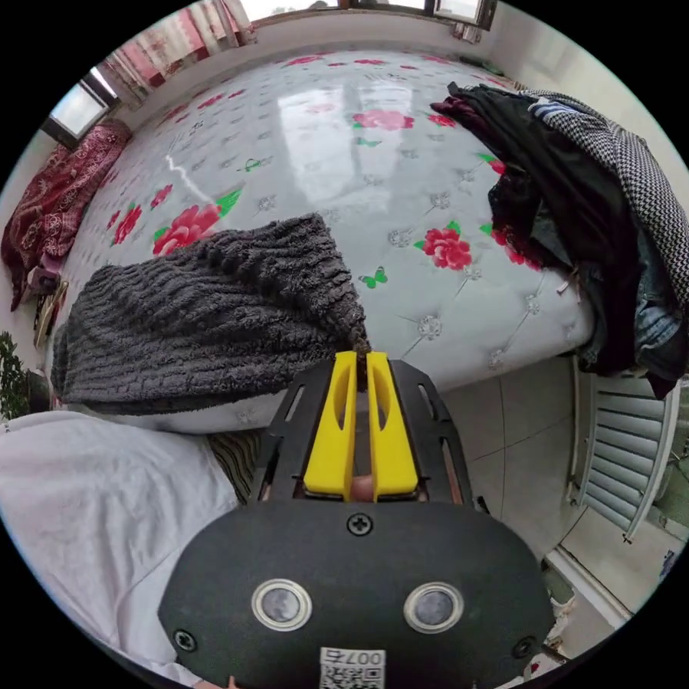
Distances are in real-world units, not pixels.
Work out how far point (398,191) is from point (428,279).

16.1 cm.

Need depth of point (360,228) from the camera.

28.2 cm.

Looking at this photo, what's the depth of point (313,192)?

29.8 cm.

By what amount is point (510,485) deeper than point (434,343)?

57.3 cm.

What depth does the camera see point (375,280) at?

27.0 cm.

Guess how far point (398,191) is from the lens.

28.7 cm.

